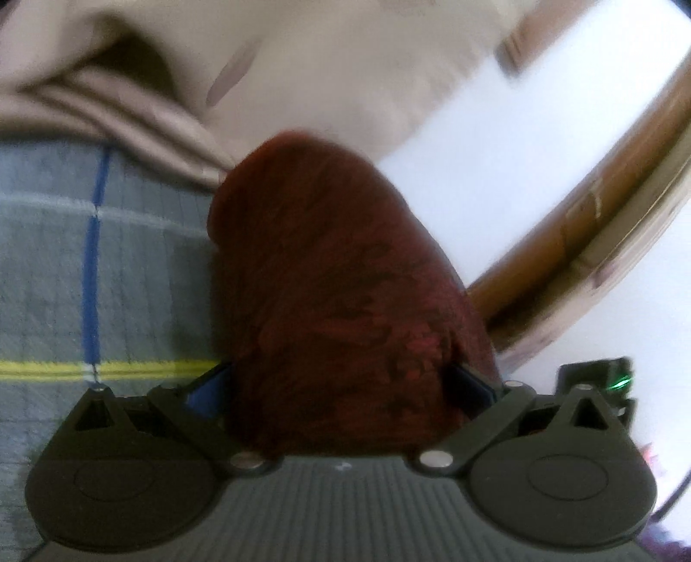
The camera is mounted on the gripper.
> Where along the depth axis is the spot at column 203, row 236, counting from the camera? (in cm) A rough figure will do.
20
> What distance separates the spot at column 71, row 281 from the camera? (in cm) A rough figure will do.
11
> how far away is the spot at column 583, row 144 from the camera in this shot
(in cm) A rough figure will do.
51
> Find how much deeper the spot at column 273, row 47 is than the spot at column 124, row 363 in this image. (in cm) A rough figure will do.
11
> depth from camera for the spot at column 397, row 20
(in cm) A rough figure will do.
25
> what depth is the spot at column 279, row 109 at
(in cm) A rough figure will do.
29
